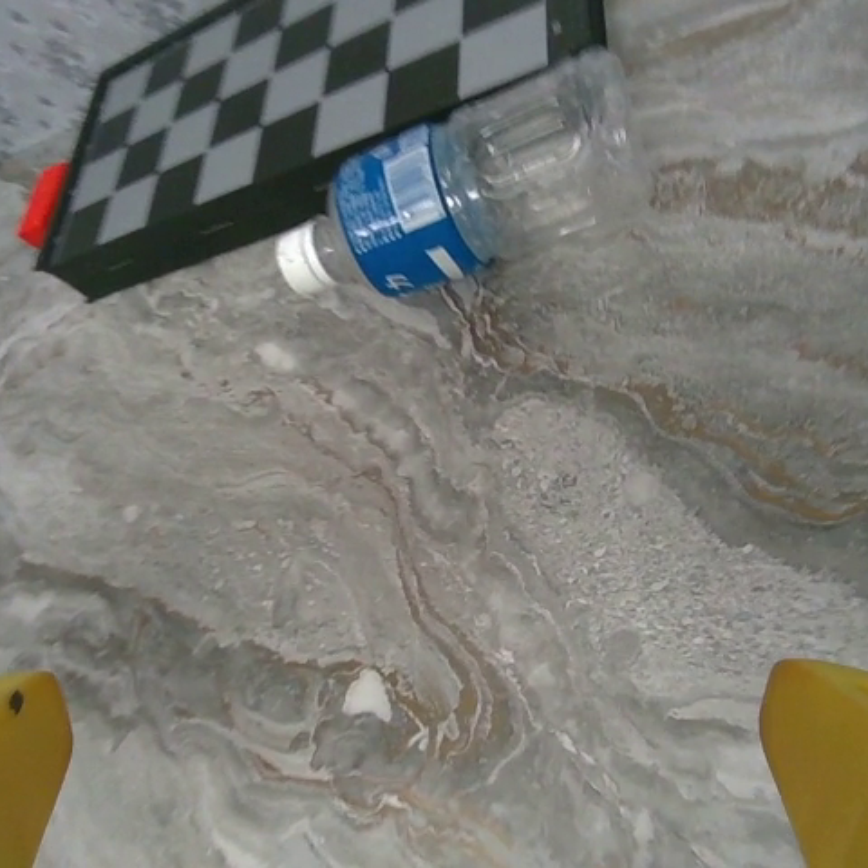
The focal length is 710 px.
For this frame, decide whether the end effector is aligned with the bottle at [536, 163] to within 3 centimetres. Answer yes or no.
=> no
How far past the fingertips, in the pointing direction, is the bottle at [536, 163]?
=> 21.7 centimetres
